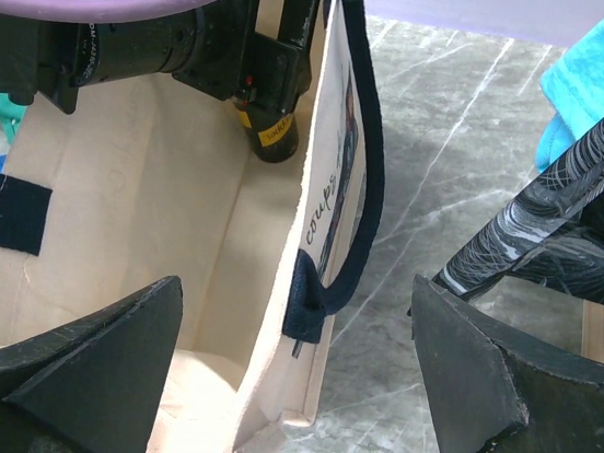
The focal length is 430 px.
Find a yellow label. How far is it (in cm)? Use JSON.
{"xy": [275, 132], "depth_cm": 44.2}
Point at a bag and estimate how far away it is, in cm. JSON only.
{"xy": [137, 189], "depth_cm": 31.6}
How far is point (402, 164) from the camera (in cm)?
48.1
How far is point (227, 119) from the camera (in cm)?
45.0
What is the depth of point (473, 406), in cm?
9.1
